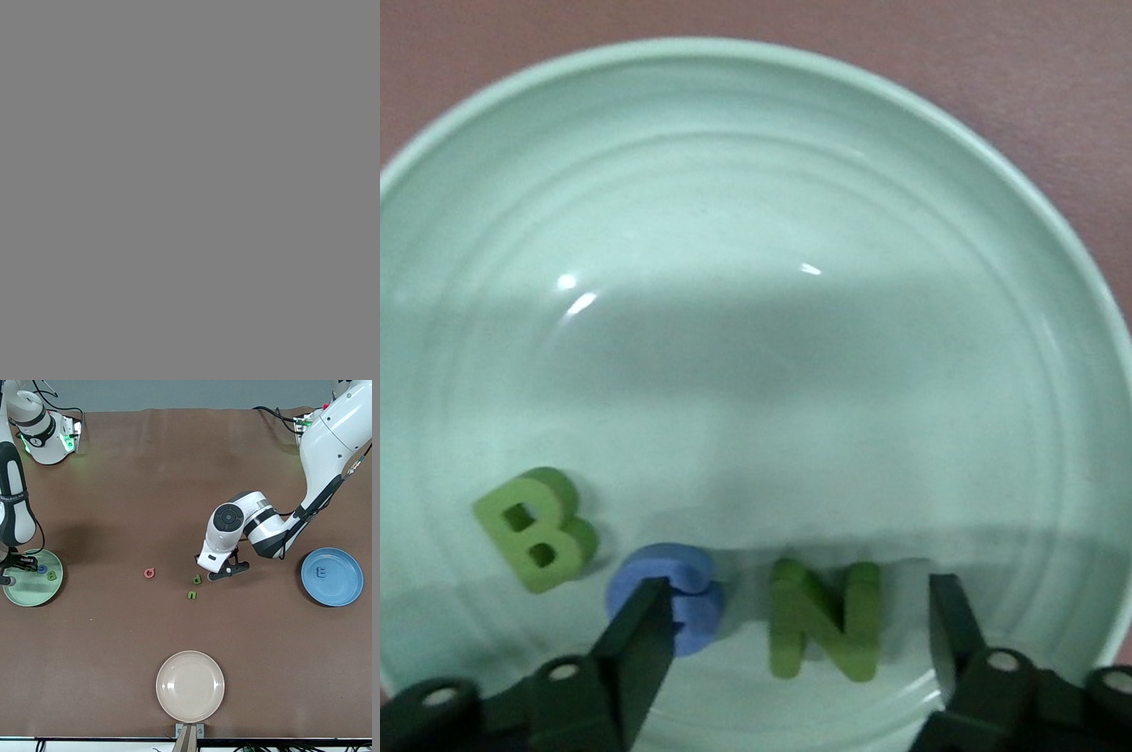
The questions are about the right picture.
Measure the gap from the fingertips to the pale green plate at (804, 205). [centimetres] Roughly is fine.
The gap is 10 centimetres.

